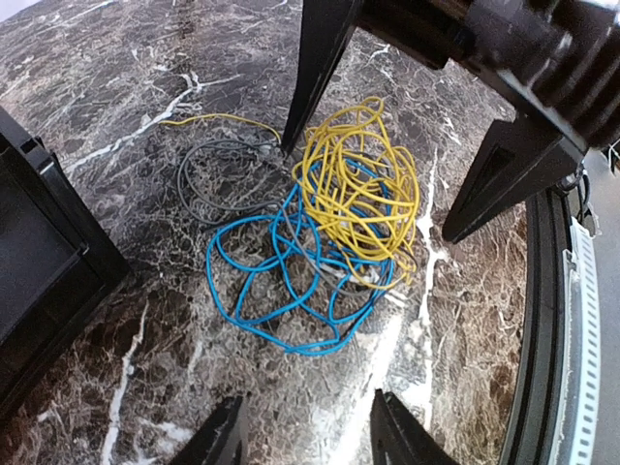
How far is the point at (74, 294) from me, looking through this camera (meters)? It's about 0.119m away.
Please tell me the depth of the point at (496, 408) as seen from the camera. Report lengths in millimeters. Estimated at 177mm.
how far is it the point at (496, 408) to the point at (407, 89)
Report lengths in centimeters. Straight line: 32.3cm.
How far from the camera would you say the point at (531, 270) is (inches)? Close to 9.8in.
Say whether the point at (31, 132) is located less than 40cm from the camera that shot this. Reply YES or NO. YES
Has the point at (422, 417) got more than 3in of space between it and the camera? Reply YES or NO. YES
